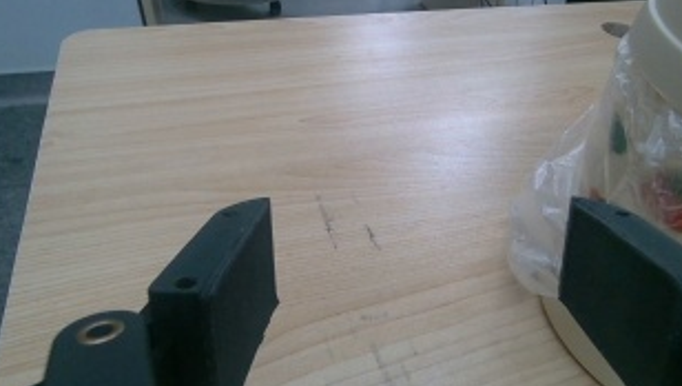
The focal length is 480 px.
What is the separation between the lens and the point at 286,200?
0.274 m

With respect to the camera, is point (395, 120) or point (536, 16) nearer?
point (395, 120)

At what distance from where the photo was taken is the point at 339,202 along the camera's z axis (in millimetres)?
275

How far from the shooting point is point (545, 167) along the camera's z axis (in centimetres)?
21.7

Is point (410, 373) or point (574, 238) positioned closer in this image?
point (574, 238)

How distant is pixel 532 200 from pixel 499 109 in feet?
0.562

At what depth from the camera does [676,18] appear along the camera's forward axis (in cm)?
13.9

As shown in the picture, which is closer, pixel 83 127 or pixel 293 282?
pixel 293 282

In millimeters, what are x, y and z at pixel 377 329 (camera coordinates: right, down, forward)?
(17, 61, 213)

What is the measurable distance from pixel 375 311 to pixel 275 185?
103mm

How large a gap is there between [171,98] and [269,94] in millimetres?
69

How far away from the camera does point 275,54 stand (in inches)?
16.21

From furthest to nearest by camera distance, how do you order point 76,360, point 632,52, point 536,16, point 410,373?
point 536,16, point 410,373, point 632,52, point 76,360

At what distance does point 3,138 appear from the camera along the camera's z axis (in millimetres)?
1301

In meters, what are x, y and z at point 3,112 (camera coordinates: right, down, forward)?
(-0.944, -0.226, 1.393)

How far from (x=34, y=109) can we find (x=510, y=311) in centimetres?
154.5

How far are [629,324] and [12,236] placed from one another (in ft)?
4.025

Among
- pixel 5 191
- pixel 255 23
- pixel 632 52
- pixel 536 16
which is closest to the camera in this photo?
pixel 632 52

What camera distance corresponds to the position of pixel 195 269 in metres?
0.075

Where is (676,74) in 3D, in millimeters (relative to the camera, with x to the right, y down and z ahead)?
(98, -35, 135)

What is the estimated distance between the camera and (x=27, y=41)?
133.3 cm

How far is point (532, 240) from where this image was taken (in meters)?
0.205

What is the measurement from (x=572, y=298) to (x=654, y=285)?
0.029m
